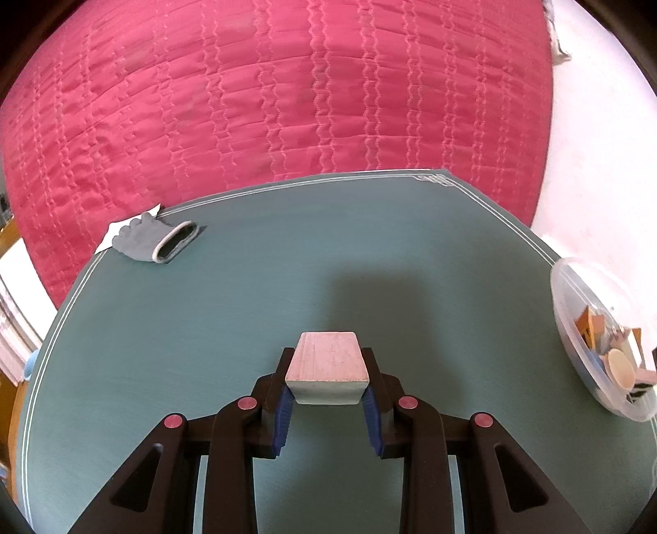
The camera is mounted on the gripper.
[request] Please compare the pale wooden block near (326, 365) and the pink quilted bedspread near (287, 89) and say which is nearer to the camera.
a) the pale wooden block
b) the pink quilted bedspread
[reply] a)
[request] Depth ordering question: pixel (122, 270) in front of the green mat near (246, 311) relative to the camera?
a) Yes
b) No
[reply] b)
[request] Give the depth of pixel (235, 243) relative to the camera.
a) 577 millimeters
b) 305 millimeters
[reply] b)
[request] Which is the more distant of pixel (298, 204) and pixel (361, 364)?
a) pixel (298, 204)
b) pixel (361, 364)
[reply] a)
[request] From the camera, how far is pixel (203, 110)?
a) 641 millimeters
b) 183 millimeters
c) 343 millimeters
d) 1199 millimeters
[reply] c)
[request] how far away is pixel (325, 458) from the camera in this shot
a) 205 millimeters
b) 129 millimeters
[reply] b)
